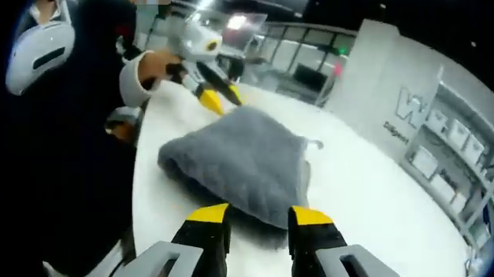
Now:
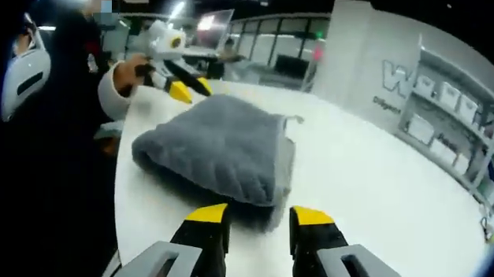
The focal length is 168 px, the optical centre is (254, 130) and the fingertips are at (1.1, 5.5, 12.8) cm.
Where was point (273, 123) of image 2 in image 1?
[296, 146]
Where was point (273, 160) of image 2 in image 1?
[295, 184]
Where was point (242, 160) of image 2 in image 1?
[267, 180]
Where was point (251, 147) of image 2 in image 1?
[276, 168]
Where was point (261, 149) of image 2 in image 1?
[284, 171]
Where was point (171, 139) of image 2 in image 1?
[203, 153]
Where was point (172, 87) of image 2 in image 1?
[203, 95]
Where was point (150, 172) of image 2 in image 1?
[175, 179]
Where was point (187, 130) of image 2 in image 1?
[218, 144]
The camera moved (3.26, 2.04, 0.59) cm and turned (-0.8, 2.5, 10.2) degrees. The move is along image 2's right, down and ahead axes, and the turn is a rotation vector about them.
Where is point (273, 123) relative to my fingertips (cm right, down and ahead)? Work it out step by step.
In image 1: (296, 146)
Lens distortion: too large to triangulate
Estimated depth ≈ 23.6 cm
Right of the camera = (x - centre x) * depth / focal length = (273 - 254) * 23.6 / 168 = 2.7 cm
Down from the camera = (y - centre y) * depth / focal length = (123 - 130) * 23.6 / 168 = -1.0 cm
From the fingertips = (right, down, depth) - fingertips = (2.7, -1.0, 23.6) - (1.1, 5.5, 12.8) = (1.6, -6.5, 10.8) cm
Between the fingers? no
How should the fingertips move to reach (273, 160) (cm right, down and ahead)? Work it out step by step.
In image 1: (295, 184)
Lens distortion: too large to triangulate
Estimated depth ≈ 15.9 cm
Right of the camera ≈ 1.8 cm
Down from the camera ≈ 3.0 cm
From the fingertips = (right, down, depth) - fingertips = (1.8, 3.0, 15.9) - (1.1, 5.5, 12.8) = (0.7, -2.5, 3.1) cm
Between the fingers? no
